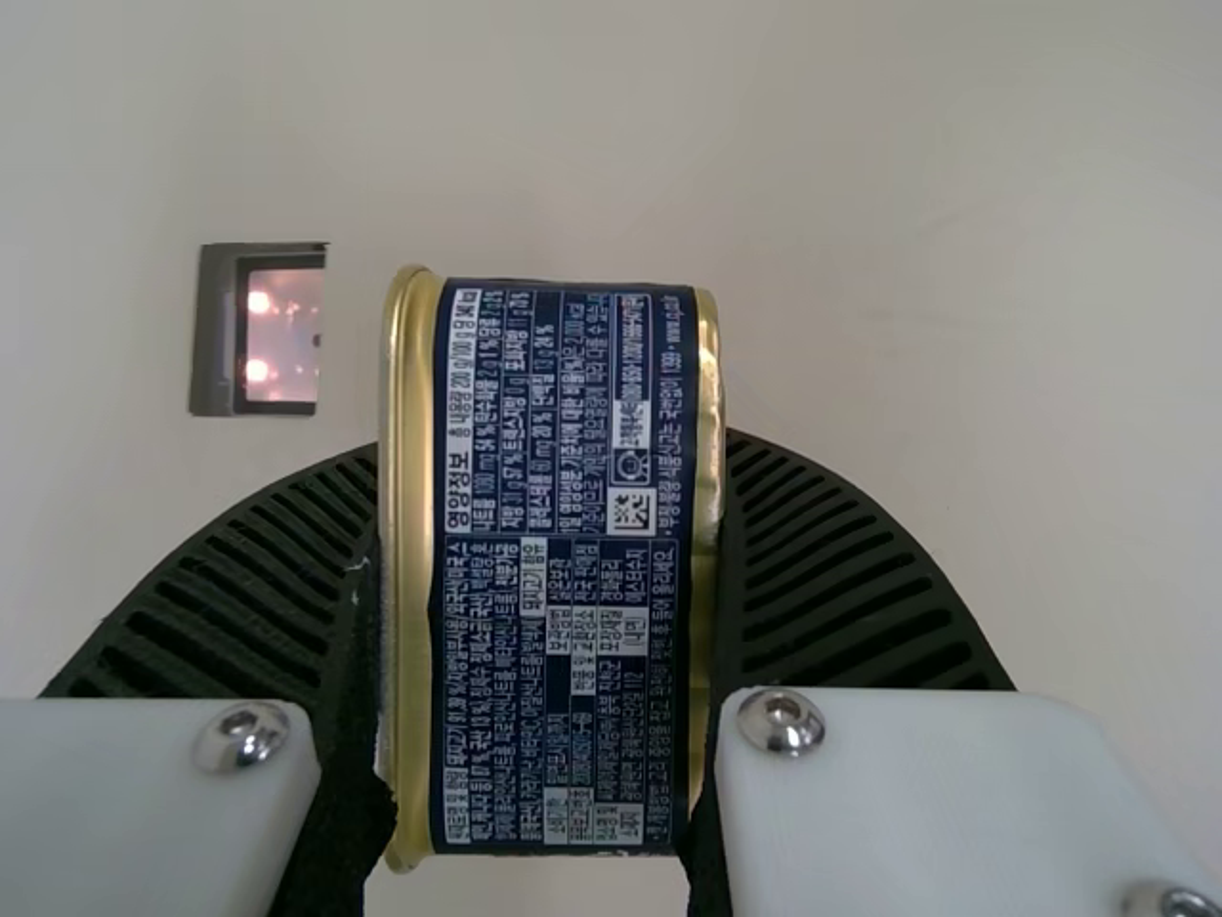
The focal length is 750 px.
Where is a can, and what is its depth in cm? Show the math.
Location: (562, 574)
Edges: (551, 281), (551, 854)
Span in the image = 854 − 281 = 573 px
Actual span ≈ 8.4 cm
Depth = focal length × actual span ÷ span in the image = 750 × 8.4 ÷ 573 = 11.0 cm
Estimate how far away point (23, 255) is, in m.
0.304
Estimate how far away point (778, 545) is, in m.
0.105
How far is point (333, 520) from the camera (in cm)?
10.8
